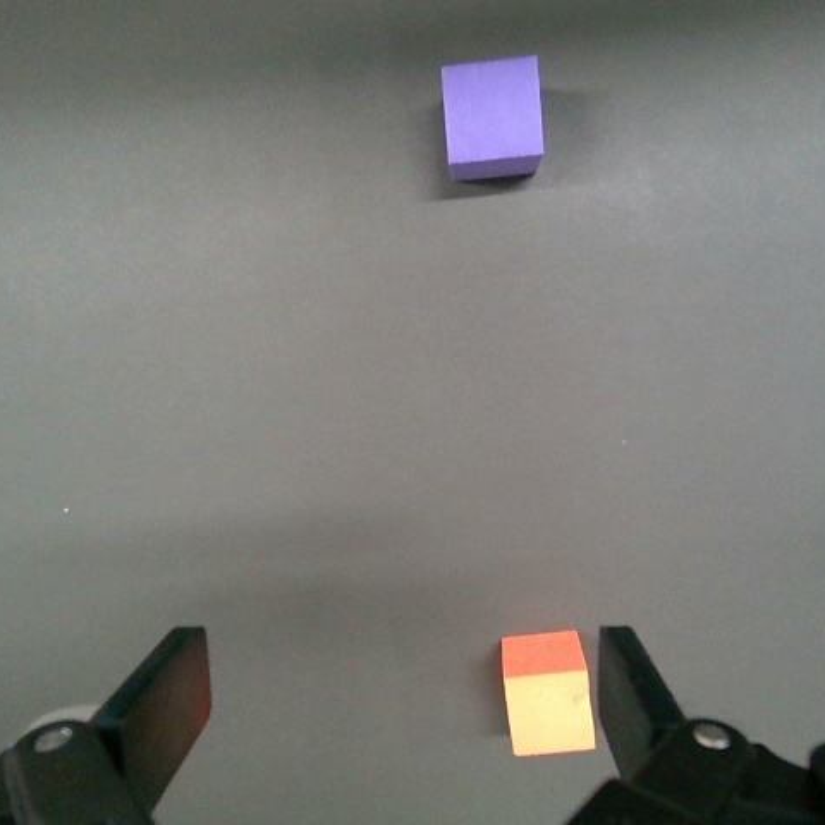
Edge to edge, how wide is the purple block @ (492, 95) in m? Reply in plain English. For the purple block @ (492, 95), the width is 0.060 m.
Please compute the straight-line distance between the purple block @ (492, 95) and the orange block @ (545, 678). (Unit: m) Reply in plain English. Measured in 3D, the distance from the purple block @ (492, 95) to the orange block @ (545, 678) is 0.397 m.
